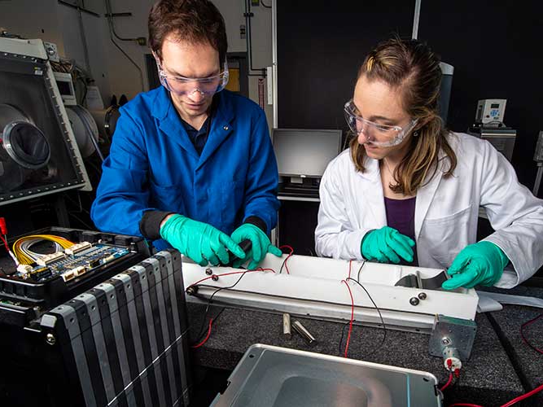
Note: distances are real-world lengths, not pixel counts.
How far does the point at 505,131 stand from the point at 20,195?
3034 millimetres

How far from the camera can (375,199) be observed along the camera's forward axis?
1.15m

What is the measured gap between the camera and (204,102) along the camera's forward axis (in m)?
1.03

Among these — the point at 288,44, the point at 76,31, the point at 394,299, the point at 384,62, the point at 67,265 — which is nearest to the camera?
the point at 67,265

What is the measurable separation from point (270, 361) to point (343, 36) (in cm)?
258

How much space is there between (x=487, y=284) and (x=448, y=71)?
176 centimetres

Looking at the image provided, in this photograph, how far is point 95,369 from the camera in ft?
1.63

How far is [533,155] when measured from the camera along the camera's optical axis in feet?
7.75

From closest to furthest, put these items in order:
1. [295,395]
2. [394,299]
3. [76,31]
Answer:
1. [295,395]
2. [394,299]
3. [76,31]

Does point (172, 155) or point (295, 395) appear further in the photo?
point (172, 155)

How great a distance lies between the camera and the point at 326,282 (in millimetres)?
780

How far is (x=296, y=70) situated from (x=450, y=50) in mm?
1150

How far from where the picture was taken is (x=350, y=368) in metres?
0.56

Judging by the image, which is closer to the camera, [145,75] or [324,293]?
[324,293]

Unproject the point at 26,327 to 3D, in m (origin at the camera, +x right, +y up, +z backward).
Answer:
(-0.34, -0.17, -0.46)

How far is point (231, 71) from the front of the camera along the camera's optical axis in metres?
3.87

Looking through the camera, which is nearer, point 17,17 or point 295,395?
point 295,395

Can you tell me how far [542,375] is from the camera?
639mm

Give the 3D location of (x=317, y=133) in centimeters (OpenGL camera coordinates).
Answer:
(38, 58, -269)

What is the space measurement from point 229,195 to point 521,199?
0.96 metres

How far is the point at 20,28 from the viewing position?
310 centimetres

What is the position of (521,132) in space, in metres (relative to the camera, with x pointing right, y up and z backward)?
(1.83, 0.52, -2.35)

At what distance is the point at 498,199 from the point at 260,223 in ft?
2.57
